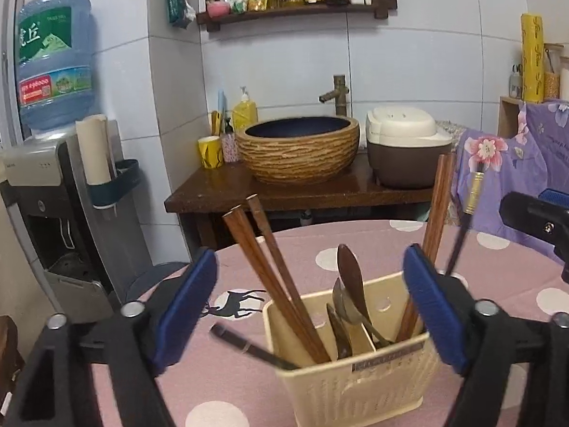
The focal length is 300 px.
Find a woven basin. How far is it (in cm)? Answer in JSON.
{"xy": [294, 150], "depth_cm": 76.6}
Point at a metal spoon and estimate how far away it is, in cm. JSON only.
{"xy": [342, 305], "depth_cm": 20.0}
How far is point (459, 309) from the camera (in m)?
0.075
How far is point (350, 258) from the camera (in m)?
0.204
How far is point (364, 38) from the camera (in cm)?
106.5
